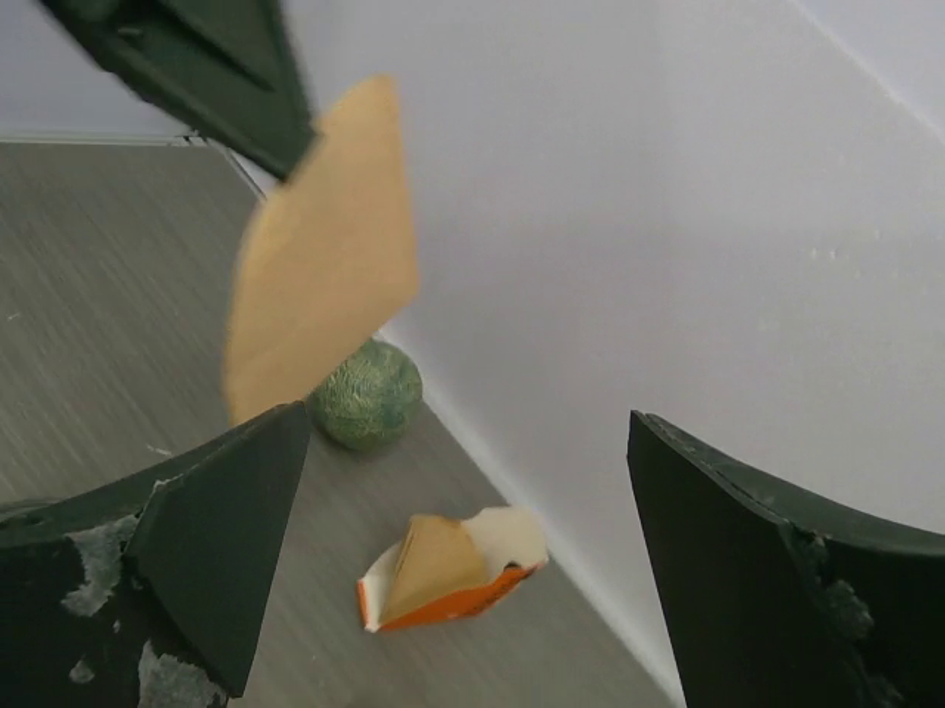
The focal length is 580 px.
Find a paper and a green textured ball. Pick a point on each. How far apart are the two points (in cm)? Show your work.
Paper: at (451, 568), depth ≈ 55.9 cm
Green textured ball: at (365, 404), depth ≈ 58.9 cm
Gap across the image ≈ 18.0 cm
Depth gap = 58.9 − 55.9 = 3.0 cm
Distance = √(gap across the image² + depth gap²) = √(18.0² + 3.0²) = 18.2 cm
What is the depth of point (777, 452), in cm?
59.3
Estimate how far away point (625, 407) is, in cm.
67.4
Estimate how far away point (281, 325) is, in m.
0.212
